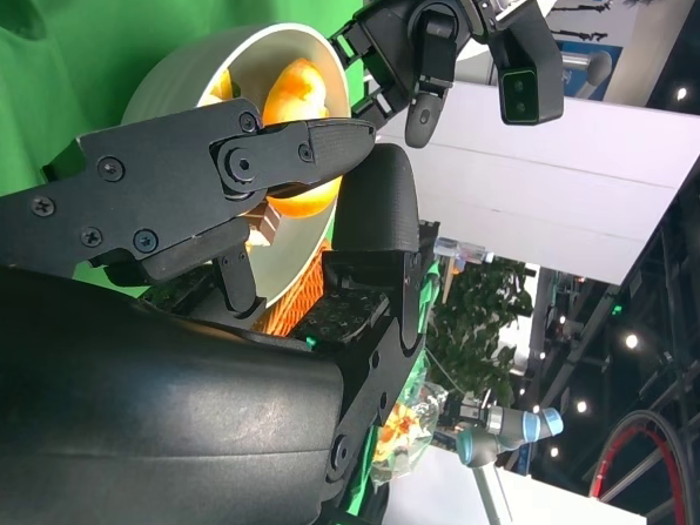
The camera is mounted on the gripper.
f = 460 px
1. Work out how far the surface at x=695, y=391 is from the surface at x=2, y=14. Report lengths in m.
5.149
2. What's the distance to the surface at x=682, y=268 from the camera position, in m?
4.590
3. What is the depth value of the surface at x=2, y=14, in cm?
21.1
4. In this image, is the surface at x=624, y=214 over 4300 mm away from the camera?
No
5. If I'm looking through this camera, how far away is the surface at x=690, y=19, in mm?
4386
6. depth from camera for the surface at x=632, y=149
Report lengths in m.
2.330
